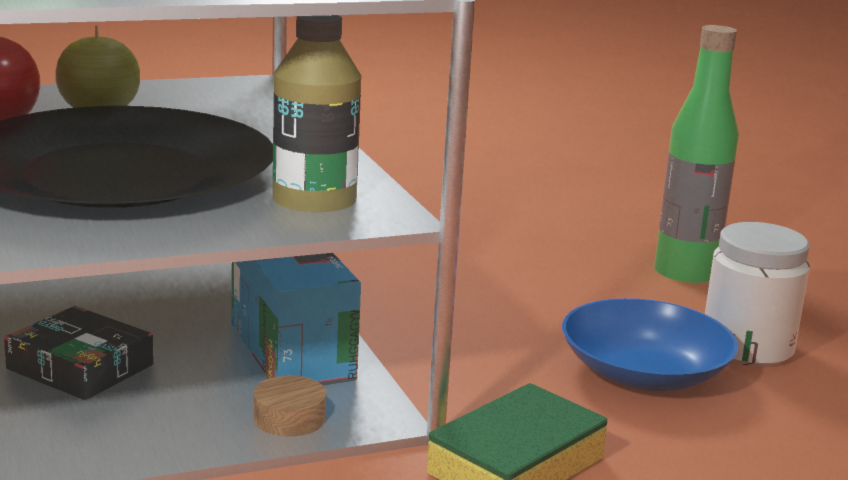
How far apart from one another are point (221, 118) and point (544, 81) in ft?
3.111

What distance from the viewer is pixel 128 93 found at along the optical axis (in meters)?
1.039

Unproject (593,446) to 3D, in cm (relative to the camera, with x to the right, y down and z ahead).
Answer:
(11.5, 14.0, 89.0)

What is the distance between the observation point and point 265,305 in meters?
0.959

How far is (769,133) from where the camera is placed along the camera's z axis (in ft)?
5.544

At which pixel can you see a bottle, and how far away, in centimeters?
(316, 120), 85.0 centimeters

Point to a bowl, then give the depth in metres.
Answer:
(649,343), 1.070 metres

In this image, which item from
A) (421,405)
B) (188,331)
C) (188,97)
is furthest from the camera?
(188,97)

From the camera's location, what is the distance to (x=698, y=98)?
116.3cm

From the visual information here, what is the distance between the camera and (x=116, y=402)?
0.927 m

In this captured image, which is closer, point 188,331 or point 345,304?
point 345,304

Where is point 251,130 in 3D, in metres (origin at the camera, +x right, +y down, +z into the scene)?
(-0.128, -0.082, 0.974)

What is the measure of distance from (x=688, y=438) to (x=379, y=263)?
377mm

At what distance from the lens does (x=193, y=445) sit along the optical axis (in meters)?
0.879

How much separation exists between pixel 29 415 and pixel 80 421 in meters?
0.037

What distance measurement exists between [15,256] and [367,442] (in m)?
0.269

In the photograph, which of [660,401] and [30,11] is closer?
[30,11]

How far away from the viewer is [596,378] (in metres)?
1.019

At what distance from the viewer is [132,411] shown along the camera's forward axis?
917 mm
